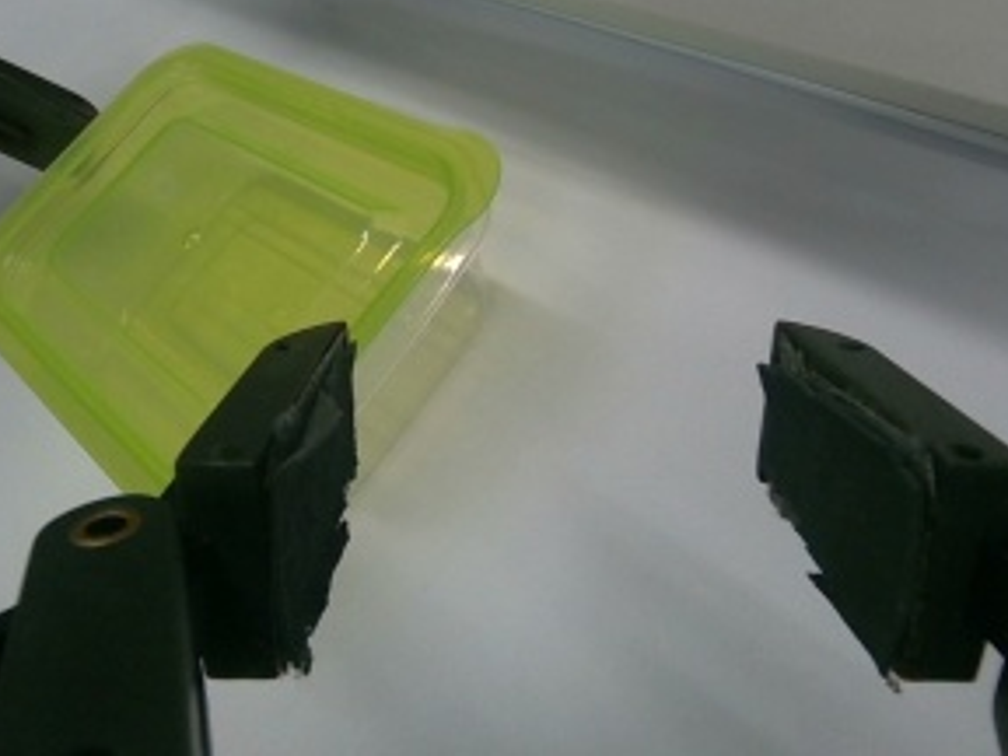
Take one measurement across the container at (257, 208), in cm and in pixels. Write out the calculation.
Physical size ≈ 11.5 cm
Edges: (89, 445), (400, 118)
Size in the image = √((400 - 89)² + (445 - 118)²) = 451 px
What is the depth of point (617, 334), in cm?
20.3
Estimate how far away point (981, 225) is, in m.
0.183
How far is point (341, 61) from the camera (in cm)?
30.1
